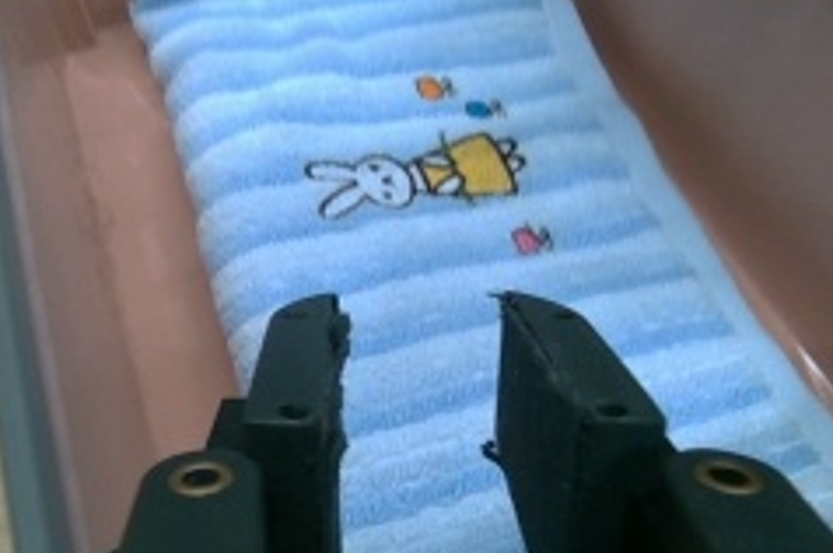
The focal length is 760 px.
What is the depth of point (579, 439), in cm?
7.5
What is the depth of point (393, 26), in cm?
23.5
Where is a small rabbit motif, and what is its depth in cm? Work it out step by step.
Pixel: (470, 169)
Endpoints: (339, 185), (523, 159)
Size in pixels = √((523 - 339)² + (185 - 159)²) = 186 px
True size ≈ 5.4 cm
Depth = focal length × true size / size in pixels = 760 × 5.4 / 186 = 22.1 cm
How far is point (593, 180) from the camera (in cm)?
21.3
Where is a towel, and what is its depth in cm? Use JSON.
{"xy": [421, 173], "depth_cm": 20.9}
